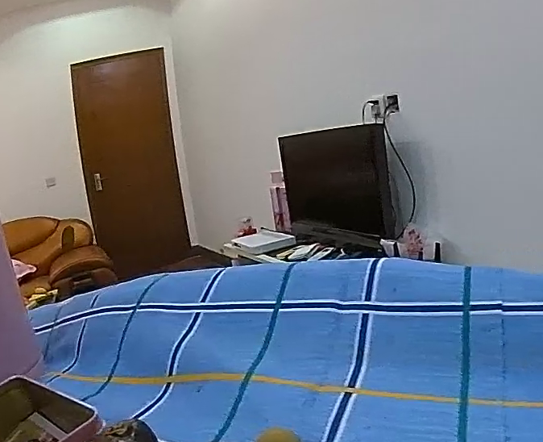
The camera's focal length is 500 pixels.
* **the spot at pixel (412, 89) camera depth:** 1.75 metres
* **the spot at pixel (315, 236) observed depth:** 2.26 metres
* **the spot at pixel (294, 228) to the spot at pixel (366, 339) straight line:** 2.09 metres
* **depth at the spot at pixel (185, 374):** 0.38 metres
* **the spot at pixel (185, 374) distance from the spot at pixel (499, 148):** 1.35 metres
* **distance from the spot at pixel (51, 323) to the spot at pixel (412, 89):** 1.54 metres
